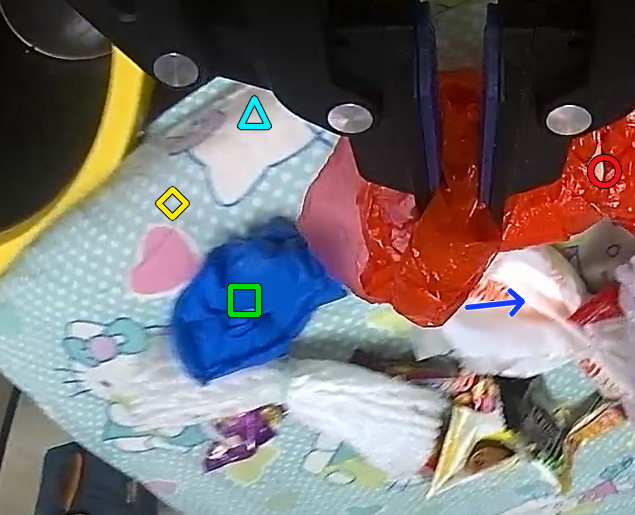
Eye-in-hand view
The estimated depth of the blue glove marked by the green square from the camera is 214 mm.
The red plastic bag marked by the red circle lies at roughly 125 mm from the camera.
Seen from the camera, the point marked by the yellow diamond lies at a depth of 226 mm.
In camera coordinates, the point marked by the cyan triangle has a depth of 215 mm.
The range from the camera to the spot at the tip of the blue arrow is 205 mm.
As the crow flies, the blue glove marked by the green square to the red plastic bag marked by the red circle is 136 mm.
